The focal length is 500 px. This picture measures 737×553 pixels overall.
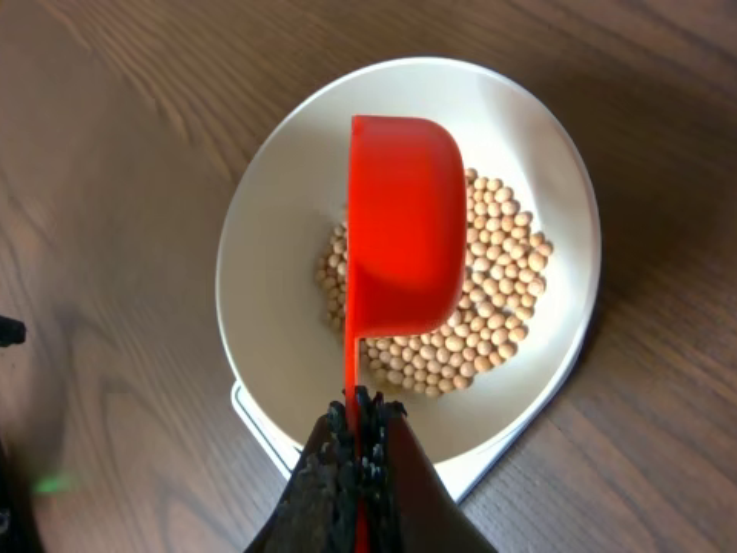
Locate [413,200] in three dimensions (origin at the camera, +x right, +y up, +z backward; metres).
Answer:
(0.009, 0.015, -0.101)

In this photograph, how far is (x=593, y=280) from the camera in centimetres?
15.7

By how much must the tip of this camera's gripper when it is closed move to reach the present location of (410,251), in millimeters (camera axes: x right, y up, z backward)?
(13, 39, -4)

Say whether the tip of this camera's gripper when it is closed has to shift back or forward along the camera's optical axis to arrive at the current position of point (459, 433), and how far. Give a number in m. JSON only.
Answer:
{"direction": "forward", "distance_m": 0.100}

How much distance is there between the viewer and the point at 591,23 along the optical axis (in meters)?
0.275

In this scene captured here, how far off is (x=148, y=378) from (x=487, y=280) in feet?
0.984

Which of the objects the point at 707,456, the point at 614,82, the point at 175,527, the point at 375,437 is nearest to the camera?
the point at 375,437

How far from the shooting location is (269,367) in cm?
23.4

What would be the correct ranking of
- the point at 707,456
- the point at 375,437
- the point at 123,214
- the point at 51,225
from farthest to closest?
1. the point at 51,225
2. the point at 123,214
3. the point at 707,456
4. the point at 375,437

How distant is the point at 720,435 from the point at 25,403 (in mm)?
566

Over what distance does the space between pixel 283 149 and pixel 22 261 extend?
1.474ft

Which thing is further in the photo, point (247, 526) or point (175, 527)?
point (175, 527)

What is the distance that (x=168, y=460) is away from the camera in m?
0.376

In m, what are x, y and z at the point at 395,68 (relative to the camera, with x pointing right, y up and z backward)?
(0.011, 0.086, -0.205)

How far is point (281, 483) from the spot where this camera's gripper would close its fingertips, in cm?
25.6

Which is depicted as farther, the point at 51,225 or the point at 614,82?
the point at 51,225

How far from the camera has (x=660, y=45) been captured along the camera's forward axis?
25.7 cm

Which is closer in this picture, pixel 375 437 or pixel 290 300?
pixel 375 437

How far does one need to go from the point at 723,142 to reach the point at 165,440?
40.3cm

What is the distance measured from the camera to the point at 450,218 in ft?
0.338

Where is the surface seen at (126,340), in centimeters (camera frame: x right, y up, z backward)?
(-20.9, -5.5, -42.1)

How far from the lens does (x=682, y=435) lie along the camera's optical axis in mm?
229

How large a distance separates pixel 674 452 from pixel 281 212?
0.215 meters

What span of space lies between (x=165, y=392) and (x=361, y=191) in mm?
348

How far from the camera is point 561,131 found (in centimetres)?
17.0

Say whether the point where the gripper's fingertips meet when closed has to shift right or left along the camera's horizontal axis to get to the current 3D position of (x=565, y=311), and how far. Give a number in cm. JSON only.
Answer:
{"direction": "right", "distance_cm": 7.9}

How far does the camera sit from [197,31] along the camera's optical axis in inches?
17.29
